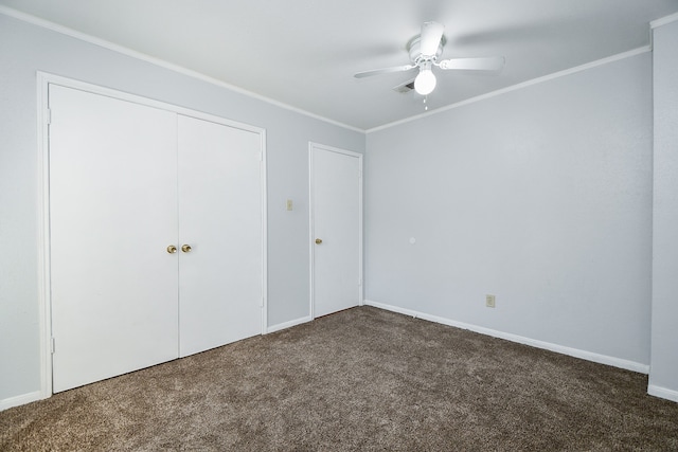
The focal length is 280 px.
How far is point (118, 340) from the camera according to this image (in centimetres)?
214

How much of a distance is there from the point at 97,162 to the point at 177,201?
572 mm

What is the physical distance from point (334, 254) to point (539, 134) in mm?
2470

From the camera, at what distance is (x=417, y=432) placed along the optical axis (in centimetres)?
157

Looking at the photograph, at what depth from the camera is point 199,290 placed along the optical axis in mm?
2535

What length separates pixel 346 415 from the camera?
67.4 inches

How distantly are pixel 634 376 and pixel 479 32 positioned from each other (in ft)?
8.91

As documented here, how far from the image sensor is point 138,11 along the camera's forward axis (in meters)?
1.73

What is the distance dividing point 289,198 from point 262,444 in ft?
7.29

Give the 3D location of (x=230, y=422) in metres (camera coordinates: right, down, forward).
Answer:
(-0.63, 1.15, 1.66)

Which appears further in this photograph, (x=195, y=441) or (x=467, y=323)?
(x=467, y=323)

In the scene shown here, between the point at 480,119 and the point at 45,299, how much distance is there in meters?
3.88

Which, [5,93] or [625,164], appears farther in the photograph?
[625,164]

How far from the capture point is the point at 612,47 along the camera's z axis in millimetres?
2098

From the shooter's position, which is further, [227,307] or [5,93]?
[227,307]

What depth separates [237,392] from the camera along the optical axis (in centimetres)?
196

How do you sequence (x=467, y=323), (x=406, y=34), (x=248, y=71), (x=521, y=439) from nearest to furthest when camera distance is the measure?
(x=521, y=439), (x=406, y=34), (x=248, y=71), (x=467, y=323)

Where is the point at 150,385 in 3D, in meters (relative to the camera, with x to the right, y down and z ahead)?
(-1.34, 1.14, 2.03)

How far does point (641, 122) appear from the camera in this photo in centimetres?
213

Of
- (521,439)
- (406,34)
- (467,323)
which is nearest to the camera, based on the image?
(521,439)

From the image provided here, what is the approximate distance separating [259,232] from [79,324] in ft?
4.91

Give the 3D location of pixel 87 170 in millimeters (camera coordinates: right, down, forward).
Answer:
(-1776, -389, 2006)

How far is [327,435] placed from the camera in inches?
60.9
